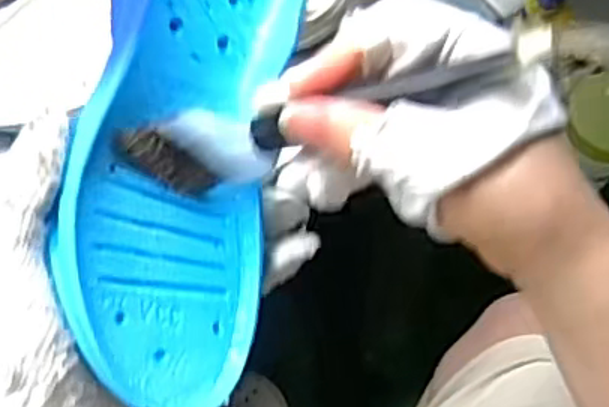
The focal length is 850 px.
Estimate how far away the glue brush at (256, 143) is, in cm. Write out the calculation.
Opposite edges: (123, 160), (558, 53)
Real size across the view ~ 16.6 cm
Size in pixels = sqrt((558 - 123)**2 + (160 - 53)**2) = 448 px
Depth = focal length * real size / size in pixels = 850 * 16.6 / 448 = 31.5 cm
